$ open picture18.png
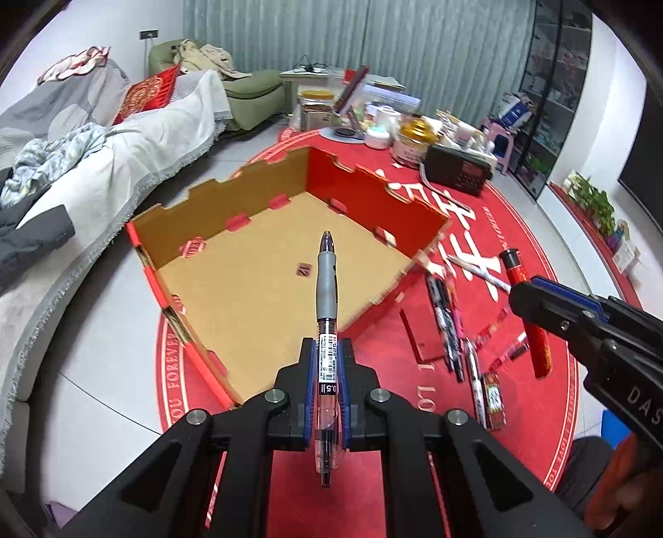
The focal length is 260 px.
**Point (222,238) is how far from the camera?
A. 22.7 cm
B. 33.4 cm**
B

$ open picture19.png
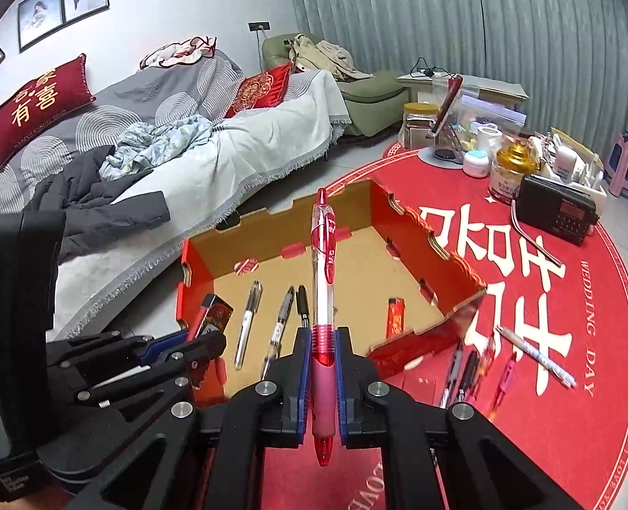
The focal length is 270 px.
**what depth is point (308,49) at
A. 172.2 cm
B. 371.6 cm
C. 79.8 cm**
A

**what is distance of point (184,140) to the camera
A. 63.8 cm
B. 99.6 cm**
B

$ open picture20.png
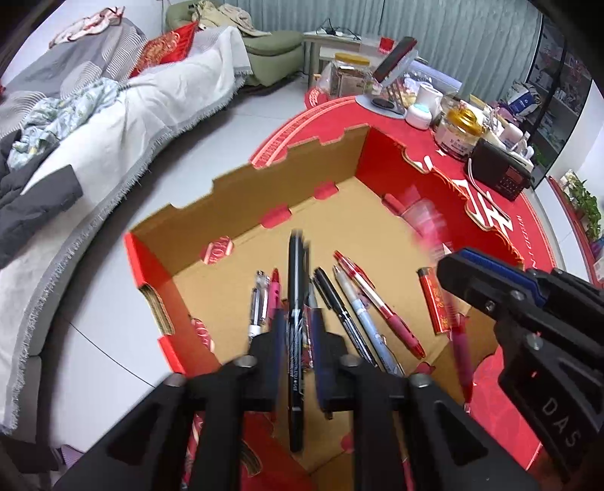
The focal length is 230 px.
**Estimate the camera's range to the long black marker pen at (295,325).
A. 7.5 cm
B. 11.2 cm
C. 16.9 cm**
B

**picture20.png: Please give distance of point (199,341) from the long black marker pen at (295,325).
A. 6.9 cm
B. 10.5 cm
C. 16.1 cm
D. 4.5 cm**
B

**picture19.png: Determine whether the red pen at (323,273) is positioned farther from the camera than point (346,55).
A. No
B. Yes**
A

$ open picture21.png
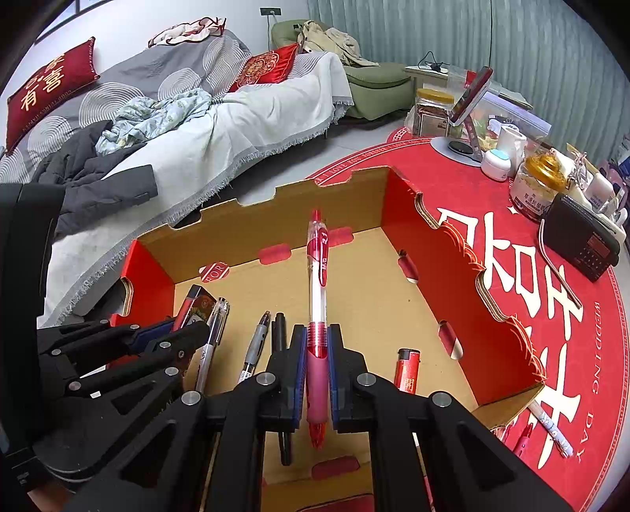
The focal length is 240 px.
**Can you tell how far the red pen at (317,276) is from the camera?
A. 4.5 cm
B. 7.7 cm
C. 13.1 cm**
C

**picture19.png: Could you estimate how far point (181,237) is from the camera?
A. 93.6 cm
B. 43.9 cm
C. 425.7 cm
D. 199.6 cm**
A

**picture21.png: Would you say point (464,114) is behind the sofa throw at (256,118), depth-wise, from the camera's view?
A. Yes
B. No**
B

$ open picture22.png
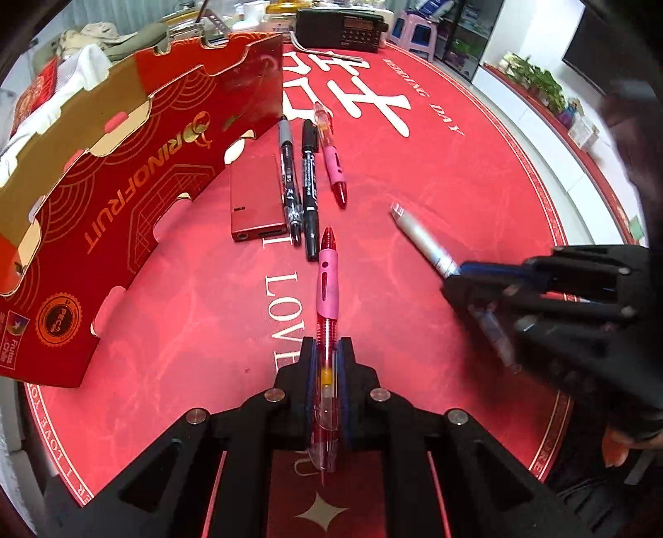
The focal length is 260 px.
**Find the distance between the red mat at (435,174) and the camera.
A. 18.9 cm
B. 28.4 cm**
A

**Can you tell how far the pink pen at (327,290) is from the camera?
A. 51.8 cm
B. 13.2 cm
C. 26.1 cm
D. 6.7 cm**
B

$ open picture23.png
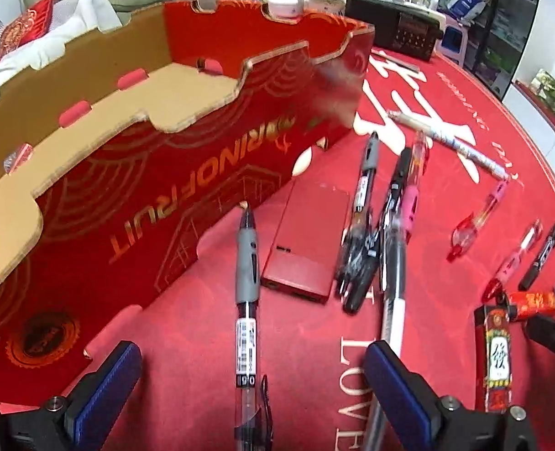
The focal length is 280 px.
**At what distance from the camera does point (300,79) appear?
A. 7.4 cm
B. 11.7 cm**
B

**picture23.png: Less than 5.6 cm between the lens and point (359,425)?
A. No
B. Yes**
A

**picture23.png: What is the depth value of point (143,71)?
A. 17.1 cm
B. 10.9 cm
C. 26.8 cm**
C

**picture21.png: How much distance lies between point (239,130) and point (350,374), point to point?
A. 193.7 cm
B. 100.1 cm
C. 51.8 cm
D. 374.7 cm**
B

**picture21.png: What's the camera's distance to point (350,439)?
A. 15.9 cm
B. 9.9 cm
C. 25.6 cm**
A

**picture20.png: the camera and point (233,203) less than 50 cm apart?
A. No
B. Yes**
B

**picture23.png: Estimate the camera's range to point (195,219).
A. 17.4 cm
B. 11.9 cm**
B

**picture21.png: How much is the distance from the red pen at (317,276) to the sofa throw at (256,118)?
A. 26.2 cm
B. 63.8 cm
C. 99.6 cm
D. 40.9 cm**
C

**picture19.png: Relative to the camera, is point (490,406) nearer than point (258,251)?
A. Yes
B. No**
A

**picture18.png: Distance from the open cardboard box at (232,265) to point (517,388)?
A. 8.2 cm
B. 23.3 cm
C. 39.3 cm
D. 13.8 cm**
C

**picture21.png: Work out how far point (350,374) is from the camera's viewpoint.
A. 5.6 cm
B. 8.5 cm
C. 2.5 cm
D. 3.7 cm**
B

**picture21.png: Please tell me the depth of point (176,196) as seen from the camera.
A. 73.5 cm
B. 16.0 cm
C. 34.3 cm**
A

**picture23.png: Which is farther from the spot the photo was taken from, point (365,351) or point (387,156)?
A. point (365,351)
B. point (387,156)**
B

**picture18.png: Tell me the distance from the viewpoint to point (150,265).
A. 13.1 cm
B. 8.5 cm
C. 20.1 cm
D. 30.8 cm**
C

